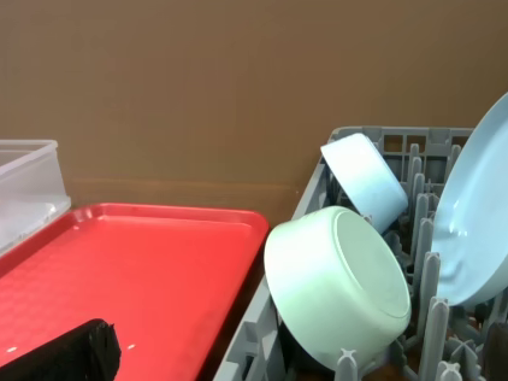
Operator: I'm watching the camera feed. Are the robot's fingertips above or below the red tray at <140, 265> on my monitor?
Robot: Below
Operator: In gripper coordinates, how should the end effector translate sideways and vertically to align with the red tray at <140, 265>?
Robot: Left: 7.2 in, then down: 7.4 in
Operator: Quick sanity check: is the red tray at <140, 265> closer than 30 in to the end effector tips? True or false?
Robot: True
